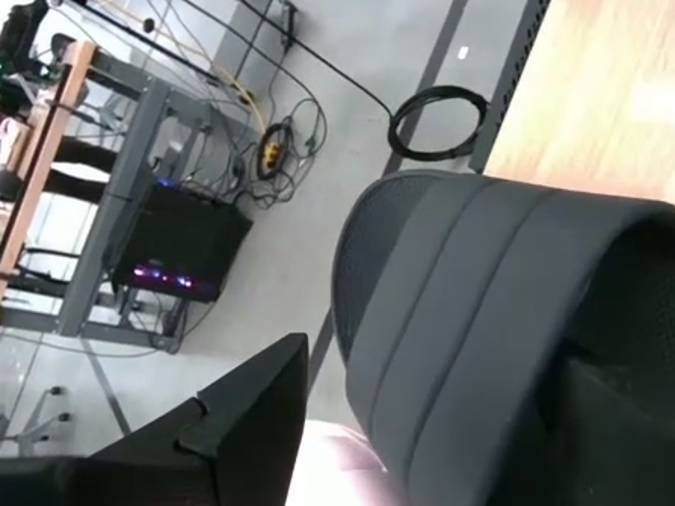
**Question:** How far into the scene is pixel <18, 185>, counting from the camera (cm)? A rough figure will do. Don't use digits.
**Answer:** Two hundred twelve centimetres

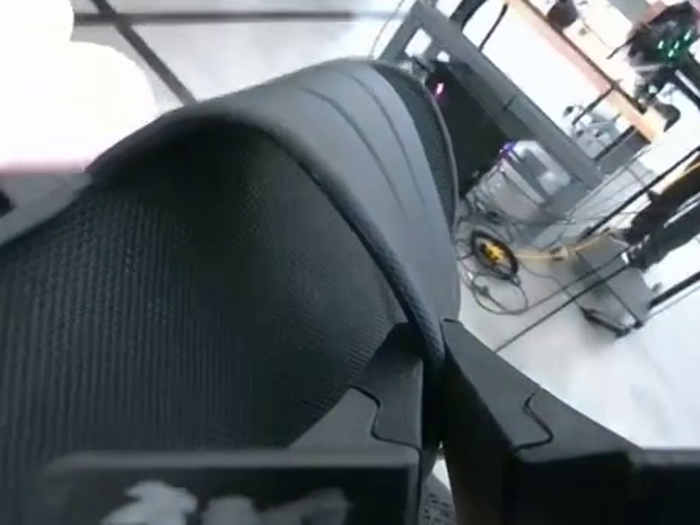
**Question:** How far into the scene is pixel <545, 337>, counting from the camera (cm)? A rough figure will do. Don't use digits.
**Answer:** Two hundred twenty centimetres

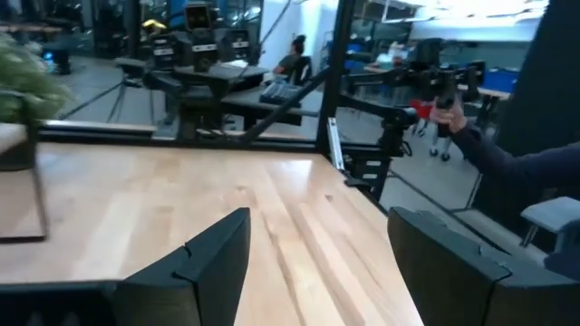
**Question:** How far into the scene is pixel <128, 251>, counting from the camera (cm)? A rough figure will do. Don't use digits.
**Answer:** Thirty-six centimetres

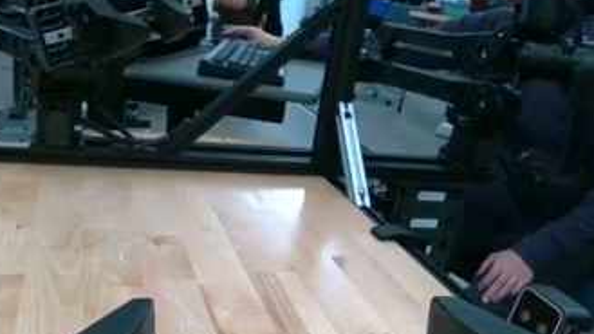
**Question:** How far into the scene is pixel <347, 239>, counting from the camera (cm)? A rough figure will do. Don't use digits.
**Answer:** Sixty-two centimetres

